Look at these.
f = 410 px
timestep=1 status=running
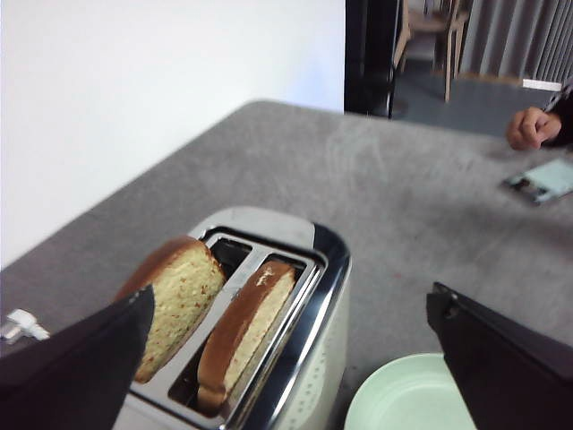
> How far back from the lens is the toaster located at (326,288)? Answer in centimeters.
32.2 cm
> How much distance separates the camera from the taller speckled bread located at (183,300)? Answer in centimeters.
31.3 cm
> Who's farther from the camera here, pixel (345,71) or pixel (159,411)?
pixel (345,71)
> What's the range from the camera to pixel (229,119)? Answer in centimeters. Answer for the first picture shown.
100.4 cm
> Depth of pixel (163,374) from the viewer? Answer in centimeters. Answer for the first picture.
27.4 cm
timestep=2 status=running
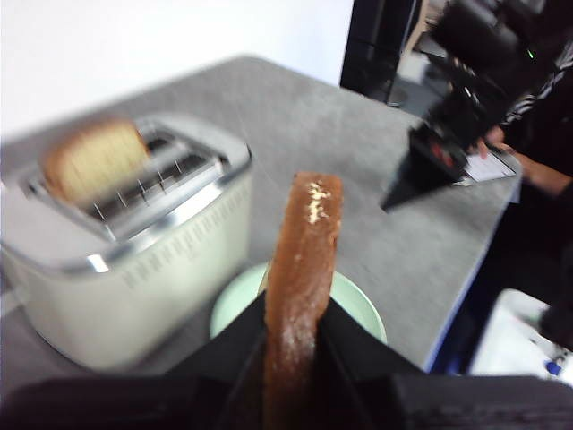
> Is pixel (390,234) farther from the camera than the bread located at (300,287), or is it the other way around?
pixel (390,234)
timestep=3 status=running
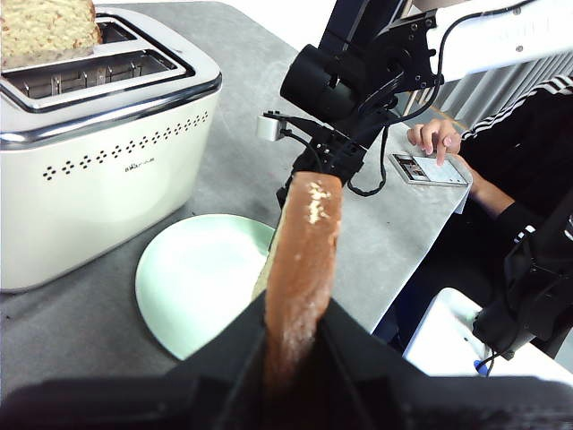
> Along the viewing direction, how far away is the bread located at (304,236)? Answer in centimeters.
10.9 cm
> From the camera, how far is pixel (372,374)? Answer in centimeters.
7.8 cm
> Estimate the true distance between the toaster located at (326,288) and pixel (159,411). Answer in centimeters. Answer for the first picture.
14.4 cm
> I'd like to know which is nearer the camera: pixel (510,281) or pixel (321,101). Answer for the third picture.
pixel (321,101)
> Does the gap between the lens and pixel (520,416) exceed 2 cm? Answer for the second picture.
yes
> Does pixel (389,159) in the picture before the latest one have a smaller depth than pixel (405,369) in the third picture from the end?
no
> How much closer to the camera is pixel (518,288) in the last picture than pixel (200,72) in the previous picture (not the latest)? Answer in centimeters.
56.6 cm
